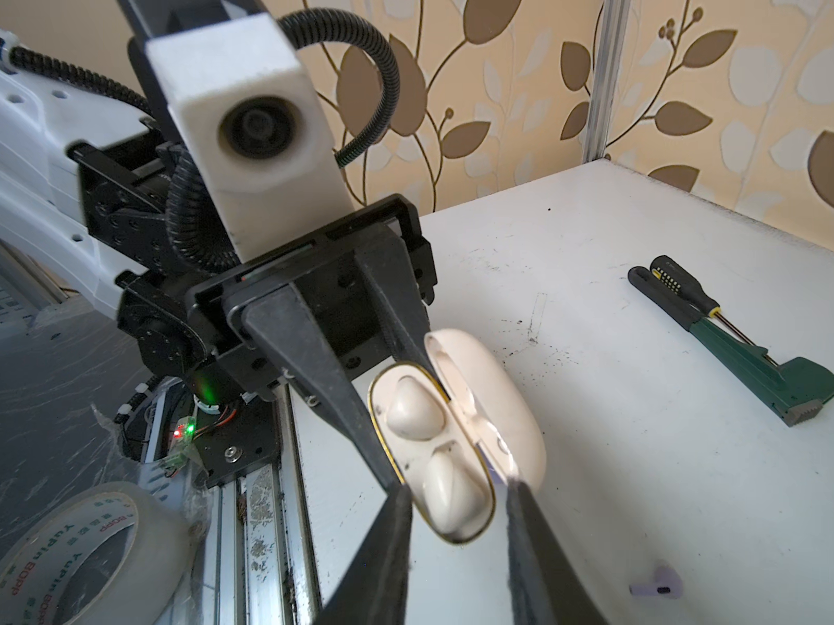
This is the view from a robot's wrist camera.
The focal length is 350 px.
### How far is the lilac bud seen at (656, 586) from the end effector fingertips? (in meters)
roughly 0.229 meters

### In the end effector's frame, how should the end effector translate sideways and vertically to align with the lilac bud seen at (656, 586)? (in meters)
It's 0.134 meters to the right and 0.172 meters down in the gripper's frame.

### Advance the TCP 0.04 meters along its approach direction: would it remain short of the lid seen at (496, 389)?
No.

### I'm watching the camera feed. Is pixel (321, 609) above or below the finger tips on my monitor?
Pixel (321, 609) appears below the finger tips in the shot.

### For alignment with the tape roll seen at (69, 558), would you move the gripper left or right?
My answer: left.

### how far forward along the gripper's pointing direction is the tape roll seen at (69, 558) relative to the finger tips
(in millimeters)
It's 90 millimeters.

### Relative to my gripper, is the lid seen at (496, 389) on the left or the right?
Should be right.

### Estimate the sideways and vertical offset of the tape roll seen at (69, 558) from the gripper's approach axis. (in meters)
The sideways and vertical offset from the gripper's axis to the tape roll seen at (69, 558) is 0.288 meters to the left and 0.186 meters down.

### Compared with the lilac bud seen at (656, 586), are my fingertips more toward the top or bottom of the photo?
The fingertips are closer to the top edge than the lilac bud seen at (656, 586).

